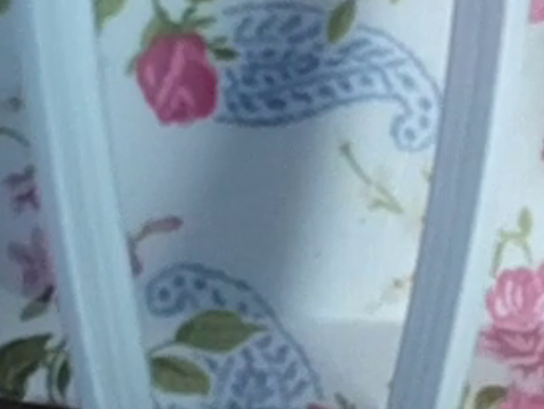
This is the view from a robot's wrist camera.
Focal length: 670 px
distance from camera to the point at column 80, row 198? Use a full sentence.
The distance from the camera to the point at column 80, row 198 is 63 millimetres.
Is the point at column 242, row 44 farther from the camera than the point at column 76, row 366?
yes
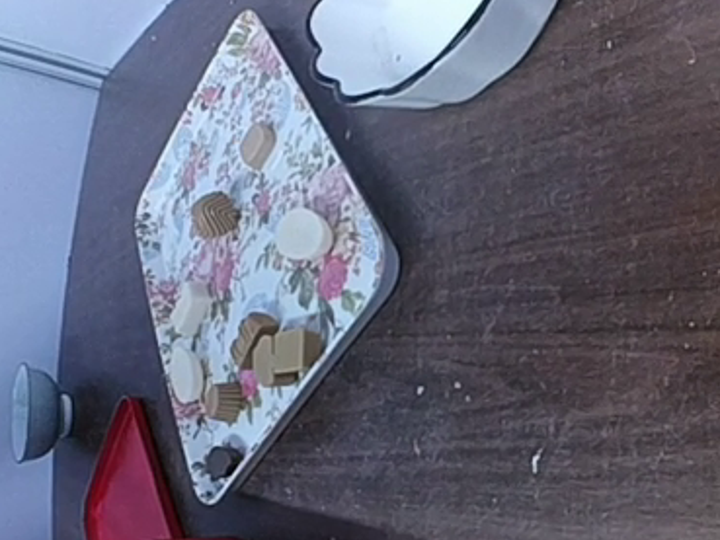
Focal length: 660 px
distance from camera to the point at column 672, row 256? Use a full sentence.
The distance from the camera to the point at column 672, row 256 is 200 millimetres.
Is the point at column 500, row 443 farther from the camera than the point at column 98, row 271?
no
